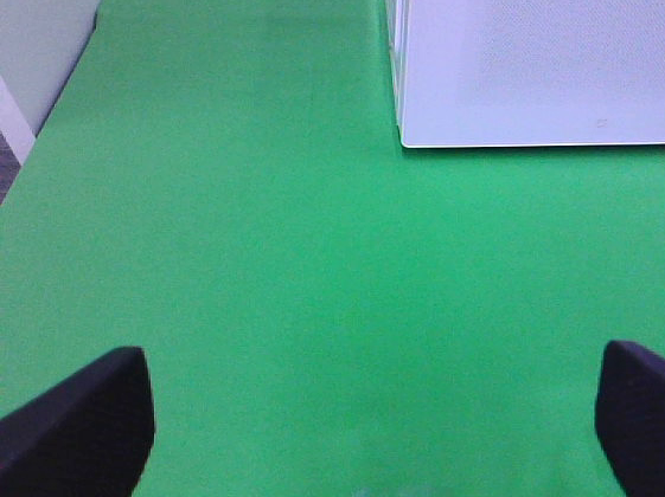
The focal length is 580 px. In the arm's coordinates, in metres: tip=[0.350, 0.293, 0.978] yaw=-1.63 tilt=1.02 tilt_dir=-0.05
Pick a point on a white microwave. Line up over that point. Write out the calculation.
White microwave: pixel (569, 59)
Going straight down, the gripper lands: below the image
Error right in the image ≈ 0.161 m
Error up in the image ≈ 0.365 m
Image right, in the arm's axes = (cos(yaw), sin(yaw)) = (cos(-1.63), sin(-1.63)) = (-0.059, -0.998)
Image up, in the arm's axes = (-sin(yaw), cos(yaw)) = (0.998, -0.059)
Move = error right × image right + error up × image up = 0.161 × (-0.059, -0.998) + 0.365 × (0.998, -0.059) = (0.355, -0.182) m
Goal = tip + move = (0.350, 0.293) + (0.355, -0.182) = (0.705, 0.111) m
Length of the move = √(0.355² + (-0.182)²) = 0.399 m
Lined up before the move (within 0.02 m)? 0.399 ≥ 0.02, so no
